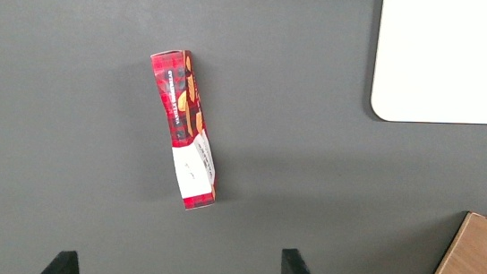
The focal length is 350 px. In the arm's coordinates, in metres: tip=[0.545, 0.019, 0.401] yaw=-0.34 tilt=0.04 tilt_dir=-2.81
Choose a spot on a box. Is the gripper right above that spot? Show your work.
Box: pixel (183, 129)
Spot straight below the gripper: (200, 130)
Offset right in the image ~ -0.020 m
Offset up in the image ~ 0.011 m
Image right, in the arm's axes = (cos(yaw), sin(yaw)) = (cos(-0.34), sin(-0.34)) = (0.943, -0.333)
Image up, in the arm's axes = (-sin(yaw), cos(yaw)) = (0.333, 0.943)
Move = offset right * image right + offset up * image up = -0.020 * (0.943, -0.333) + 0.011 * (0.333, 0.943) = (-0.015, 0.017) m
New position = tip + move = (0.545, 0.019) + (-0.015, 0.017) = (0.530, 0.036) m
Distance to move = sqrt((-0.015)**2 + 0.017**2) = 0.023 m
Lined up (within 0.02 m)? 0.023 >= 0.02, so no
